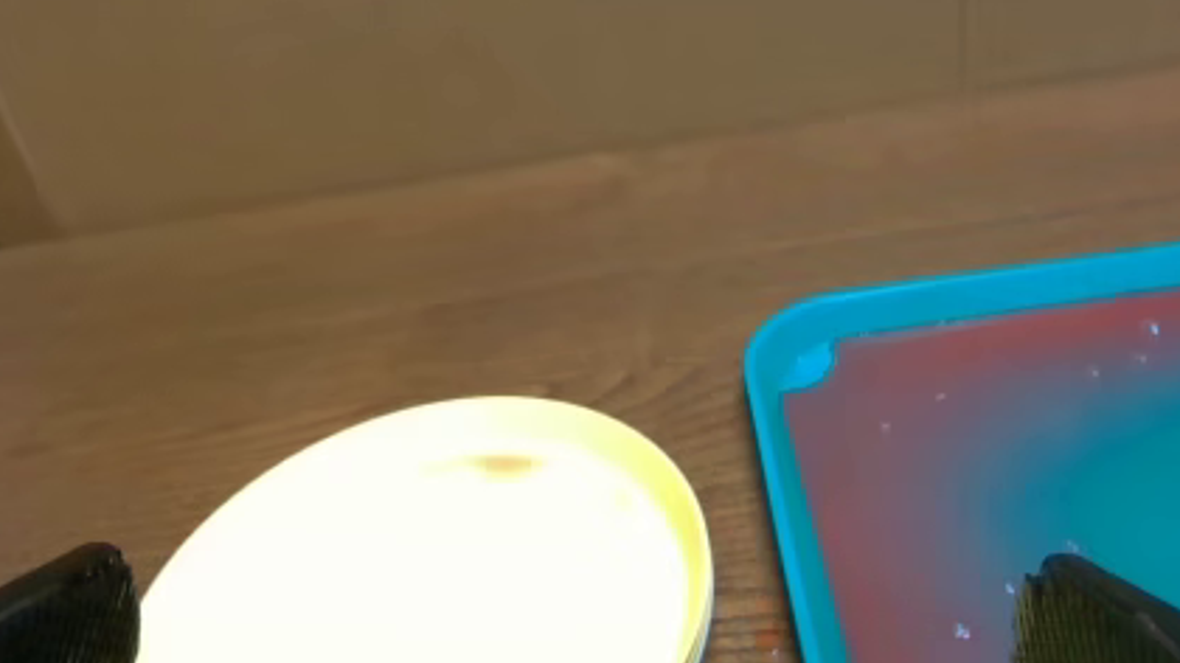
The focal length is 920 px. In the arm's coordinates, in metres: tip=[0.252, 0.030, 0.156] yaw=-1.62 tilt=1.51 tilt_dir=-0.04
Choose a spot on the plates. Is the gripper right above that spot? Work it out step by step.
Plates: pixel (425, 580)
Going straight down, the gripper lands: below the picture
Offset right in the picture ~ -0.084 m
Offset up in the picture ~ 0.154 m
Picture right, in the arm's axes = (cos(yaw), sin(yaw)) = (cos(-1.62), sin(-1.62)) = (-0.049, -0.999)
Picture up, in the arm's axes = (-sin(yaw), cos(yaw)) = (0.999, -0.049)
Move = offset right * picture right + offset up * picture up = -0.084 * (-0.049, -0.999) + 0.154 * (0.999, -0.049) = (0.158, 0.076) m
Target = tip + move = (0.252, 0.030) + (0.158, 0.076) = (0.410, 0.106) m
Distance to move = sqrt(0.158**2 + 0.076**2) = 0.175 m
Lined up (within 0.02 m)? 0.175 >= 0.02, so no
